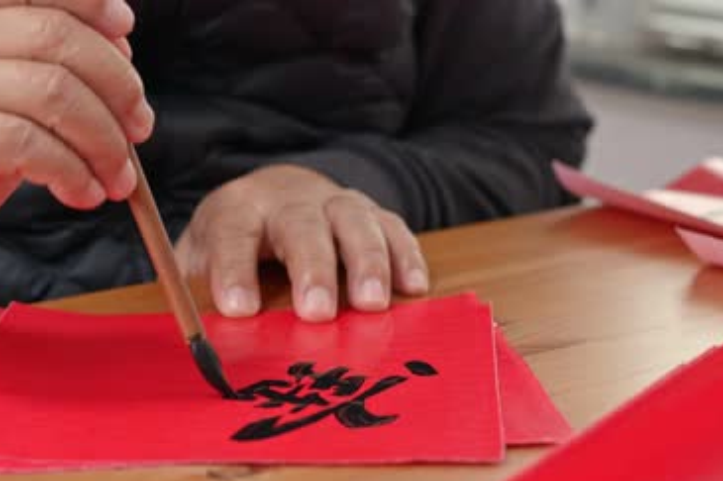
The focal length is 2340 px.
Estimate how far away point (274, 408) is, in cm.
85.2
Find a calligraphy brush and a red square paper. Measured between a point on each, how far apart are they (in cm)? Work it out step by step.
Calligraphy brush: pixel (173, 280), depth ≈ 89.3 cm
Red square paper: pixel (193, 422), depth ≈ 83.7 cm
Difference in the image plane ≈ 5.3 cm
Depth difference = 89.3 - 83.7 = 5.6 cm
Straight-line distance = √(difference in the image plane² + depth difference²) = √(5.3² + 5.6²) = 7.7 cm
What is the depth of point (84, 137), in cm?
86.2
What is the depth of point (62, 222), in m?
1.188
